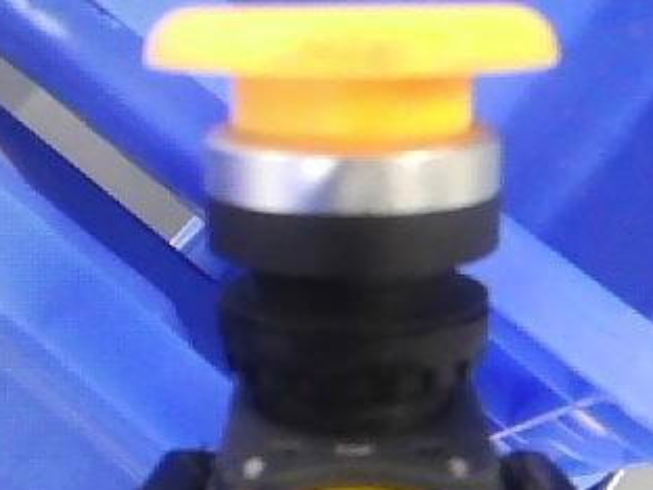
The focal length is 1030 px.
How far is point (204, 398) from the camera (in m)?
0.164
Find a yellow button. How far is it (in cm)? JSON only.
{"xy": [350, 78], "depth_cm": 9.5}
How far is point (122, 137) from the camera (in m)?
0.216
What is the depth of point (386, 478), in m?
0.102
